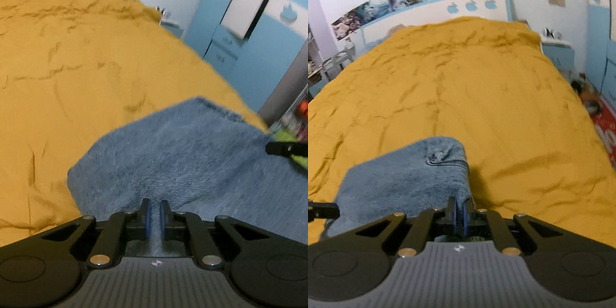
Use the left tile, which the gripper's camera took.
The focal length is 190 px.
The image puts the mustard-yellow bed cover seen at <28, 91> at a depth of 283 millimeters.
Along the camera's viewing axis, point <306, 115> is 1030 millimeters out.
distance from point <34, 93> to point <306, 115> is roughly 1549 millimeters
The estimated depth of point <50, 92> from the camera is 295 millimeters.
Between point <256, 93> and the mustard-yellow bed cover seen at <28, 91>, the distance is 1404 millimeters.
Along the viewing axis, point <256, 93> lies beyond point <63, 78> by 880 millimeters.
